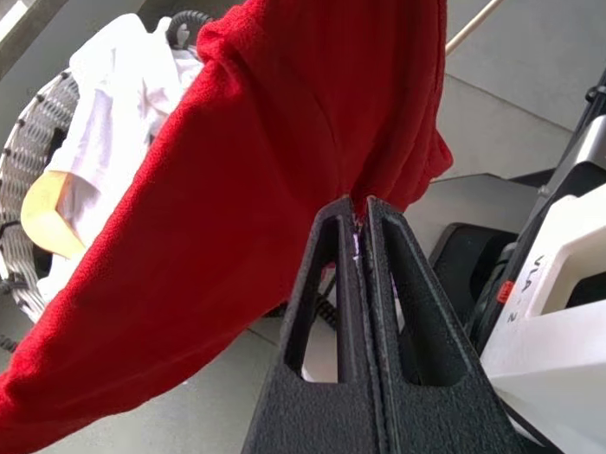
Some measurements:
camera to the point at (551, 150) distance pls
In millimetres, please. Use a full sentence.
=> From the lens, the point at (551, 150) is about 1030mm away.
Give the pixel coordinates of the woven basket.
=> (22, 172)
